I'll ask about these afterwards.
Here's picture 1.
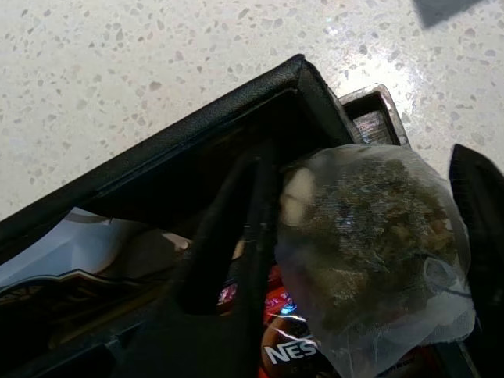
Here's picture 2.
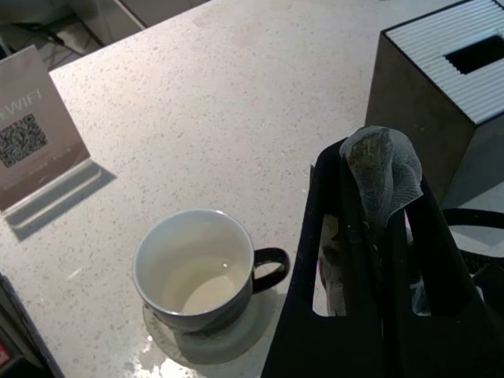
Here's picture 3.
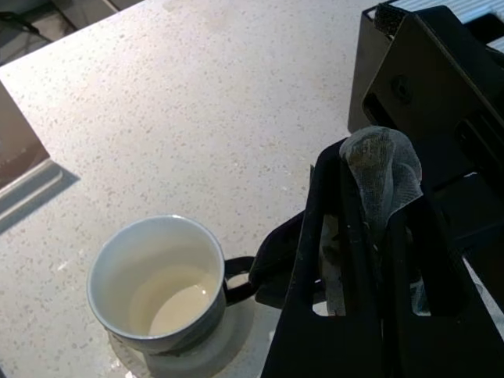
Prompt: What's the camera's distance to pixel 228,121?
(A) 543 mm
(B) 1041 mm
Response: A

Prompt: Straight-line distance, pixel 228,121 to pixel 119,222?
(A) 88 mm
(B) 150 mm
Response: B

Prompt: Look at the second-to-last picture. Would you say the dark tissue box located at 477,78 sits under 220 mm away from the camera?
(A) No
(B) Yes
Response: A

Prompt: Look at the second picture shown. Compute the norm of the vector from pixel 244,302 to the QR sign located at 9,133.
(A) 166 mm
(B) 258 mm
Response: B

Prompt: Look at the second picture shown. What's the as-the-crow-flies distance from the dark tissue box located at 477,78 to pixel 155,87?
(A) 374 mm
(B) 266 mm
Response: A

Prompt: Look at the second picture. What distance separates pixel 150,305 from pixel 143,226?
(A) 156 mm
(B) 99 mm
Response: A

